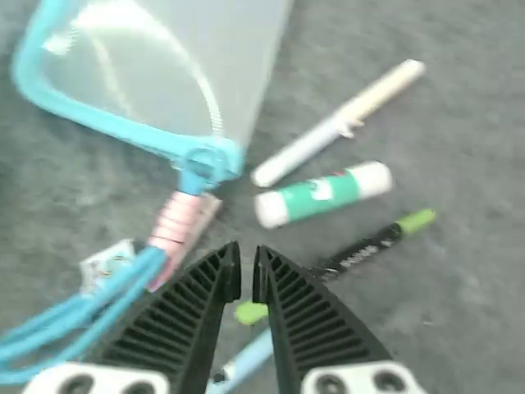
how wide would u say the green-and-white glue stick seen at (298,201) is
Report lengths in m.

0.020 meters

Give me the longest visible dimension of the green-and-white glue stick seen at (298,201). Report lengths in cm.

8.7 centimeters

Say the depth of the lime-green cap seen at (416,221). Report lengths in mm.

233 millimeters

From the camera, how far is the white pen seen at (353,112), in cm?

23.7 centimeters

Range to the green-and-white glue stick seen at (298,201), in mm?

208 millimeters

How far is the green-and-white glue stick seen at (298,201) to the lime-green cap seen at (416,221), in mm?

81 millimeters

